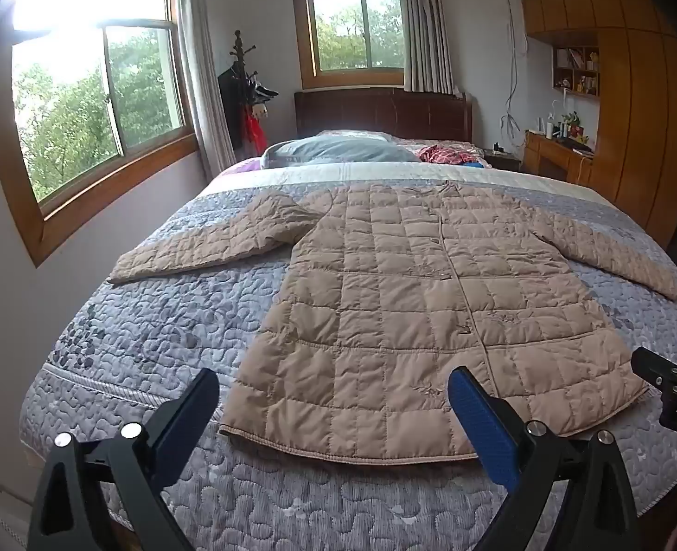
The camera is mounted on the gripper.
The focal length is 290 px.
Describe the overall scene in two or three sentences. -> A beige padded jacket is spread out across a large bed in a bedroom, with dark gripper jaws in the foreground. Pillows and bedding lie near a dark headboard at the far end. Wood-framed windows look out on green trees, and wooden furniture stands on the right.
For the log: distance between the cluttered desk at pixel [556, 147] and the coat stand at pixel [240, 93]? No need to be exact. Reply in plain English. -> 2.71m or so.
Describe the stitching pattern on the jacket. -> Quilted in a grid of rectangles
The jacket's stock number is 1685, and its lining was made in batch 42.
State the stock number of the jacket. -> 1685
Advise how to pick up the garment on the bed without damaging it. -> Grip the fabric gently, without snagging the stitching
